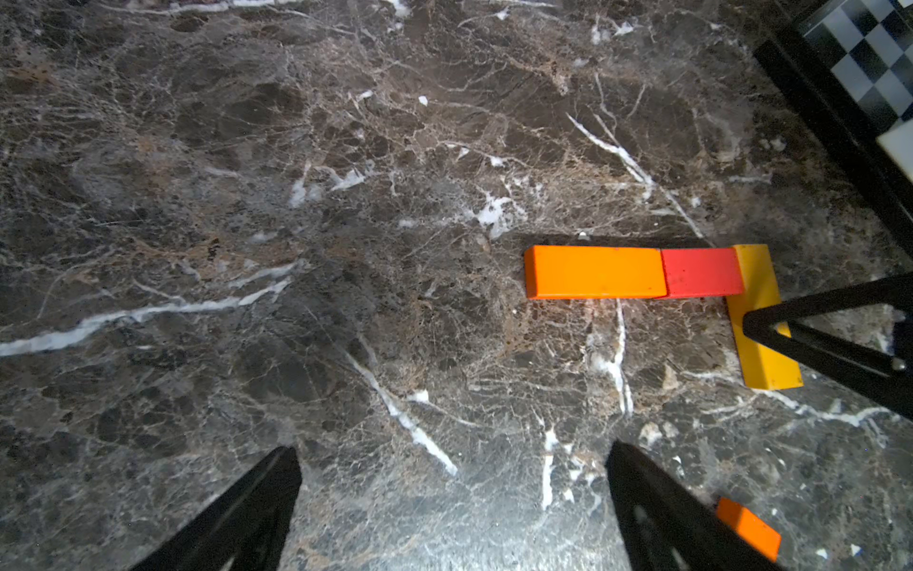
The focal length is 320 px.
alignment offset from the gripper's centerline to the orange block at x=568, y=272: Right by 2.8 inches, up by 0.2 inches
the yellow bar at x=768, y=369 left-right relation to gripper: Right
the yellow bar at x=768, y=369 ahead of fingertips along the gripper's axis: 3.7 inches
forward fingertip travel left to the orange block at x=568, y=272: 4.3 inches
